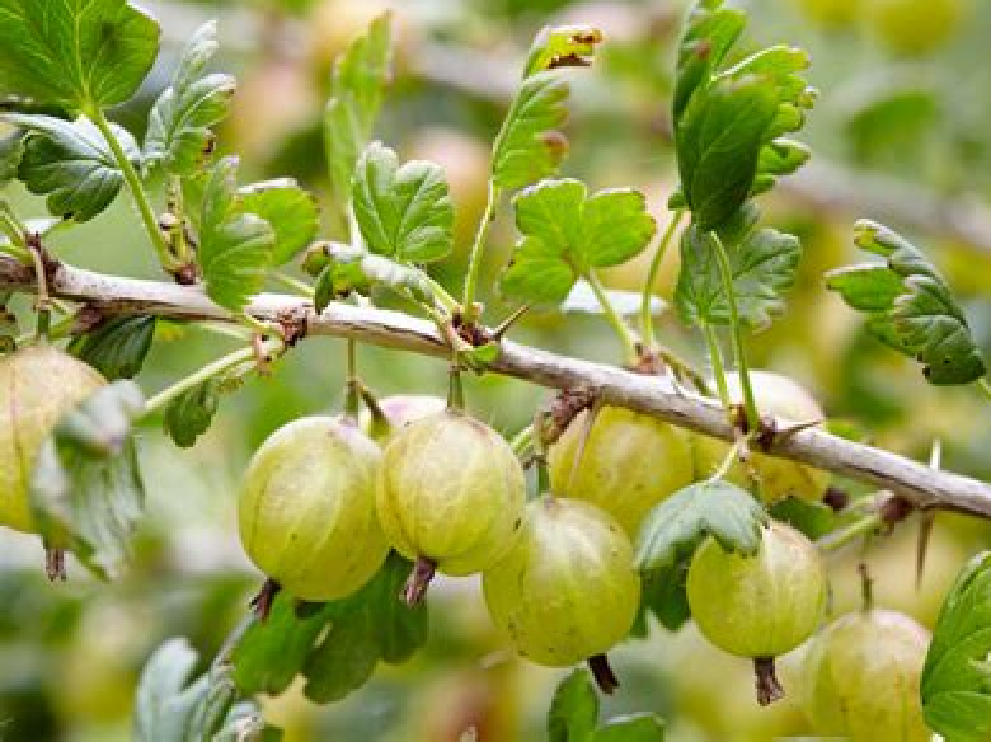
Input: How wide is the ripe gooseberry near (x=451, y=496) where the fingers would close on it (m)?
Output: 0.018 m.
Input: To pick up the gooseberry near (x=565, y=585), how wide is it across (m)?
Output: 0.020 m.
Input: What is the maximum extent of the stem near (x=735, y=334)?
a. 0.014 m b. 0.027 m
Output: b. 0.027 m
